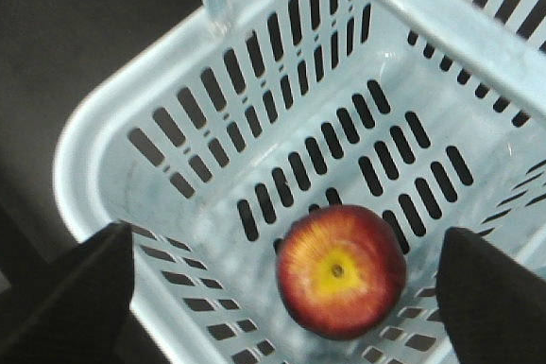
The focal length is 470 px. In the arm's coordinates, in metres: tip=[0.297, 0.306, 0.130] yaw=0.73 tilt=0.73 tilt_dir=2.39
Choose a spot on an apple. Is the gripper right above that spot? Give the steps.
Apple: pixel (340, 261)
Spot straight below the gripper: (309, 292)
Offset right in the picture: about 0.018 m
Offset up in the picture: about 0.017 m
Picture right, in the arm's axes = (cos(yaw), sin(yaw)) = (cos(0.73), sin(0.73)) = (0.745, 0.667)
Picture up, in the arm's axes = (-sin(yaw), cos(yaw)) = (-0.667, 0.745)
Move = offset right * picture right + offset up * picture up = 0.018 * (0.745, 0.667) + 0.017 * (-0.667, 0.745) = (0.002, 0.025) m
Target = tip + move = (0.297, 0.306) + (0.002, 0.025) = (0.299, 0.331) m
Length of the move = sqrt(0.002^2 + 0.025^2) = 0.025 m
Lined up (within 0.02 m)? 0.025 >= 0.02, so no
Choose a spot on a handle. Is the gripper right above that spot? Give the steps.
Handle: pixel (516, 70)
Spot straight below the gripper: (309, 292)
Offset right in the picture: about 0.063 m
Offset up in the picture: about 0.054 m
Picture right, in the arm's axes = (cos(yaw), sin(yaw)) = (cos(0.73), sin(0.73)) = (0.745, 0.667)
Picture up, in the arm's axes = (-sin(yaw), cos(yaw)) = (-0.667, 0.745)
Move = offset right * picture right + offset up * picture up = 0.063 * (0.745, 0.667) + 0.054 * (-0.667, 0.745) = (0.011, 0.082) m
Target = tip + move = (0.297, 0.306) + (0.011, 0.082) = (0.308, 0.388) m
Length of the move = sqrt(0.011^2 + 0.082^2) = 0.083 m
Lined up (within 0.02 m)? 0.083 >= 0.02, so no
